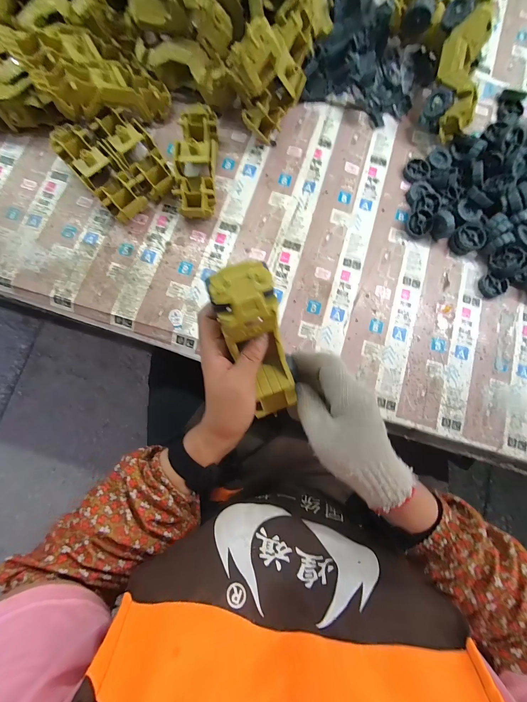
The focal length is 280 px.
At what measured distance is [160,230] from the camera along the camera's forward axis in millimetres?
436

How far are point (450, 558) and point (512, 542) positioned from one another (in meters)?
0.072

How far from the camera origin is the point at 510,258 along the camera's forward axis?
0.412m

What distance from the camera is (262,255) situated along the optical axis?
1.397 feet

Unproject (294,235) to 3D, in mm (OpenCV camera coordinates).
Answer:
(48, -176, 435)

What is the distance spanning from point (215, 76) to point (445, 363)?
1.745ft

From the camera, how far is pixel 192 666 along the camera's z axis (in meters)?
0.175

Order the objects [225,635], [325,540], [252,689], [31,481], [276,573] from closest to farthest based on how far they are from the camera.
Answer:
[252,689]
[225,635]
[276,573]
[325,540]
[31,481]

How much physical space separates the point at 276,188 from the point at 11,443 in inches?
50.90

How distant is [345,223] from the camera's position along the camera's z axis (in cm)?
44.2

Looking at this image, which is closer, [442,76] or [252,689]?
[252,689]

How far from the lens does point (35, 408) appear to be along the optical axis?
1.089 metres

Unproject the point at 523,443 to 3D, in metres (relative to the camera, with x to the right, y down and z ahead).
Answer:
(0.358, 0.127, 0.392)

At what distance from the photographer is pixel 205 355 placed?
287 millimetres

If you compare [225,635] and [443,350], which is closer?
[225,635]

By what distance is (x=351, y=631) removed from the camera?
0.212 meters

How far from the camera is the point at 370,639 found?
208mm

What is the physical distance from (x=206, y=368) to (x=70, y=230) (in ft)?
1.136

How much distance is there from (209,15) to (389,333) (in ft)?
1.704

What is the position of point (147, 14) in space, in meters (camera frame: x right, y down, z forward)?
(-0.168, -0.488, 0.412)

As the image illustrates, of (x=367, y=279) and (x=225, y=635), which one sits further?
(x=367, y=279)

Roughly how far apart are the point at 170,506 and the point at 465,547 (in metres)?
0.279

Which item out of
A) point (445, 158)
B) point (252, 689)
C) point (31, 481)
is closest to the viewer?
point (252, 689)
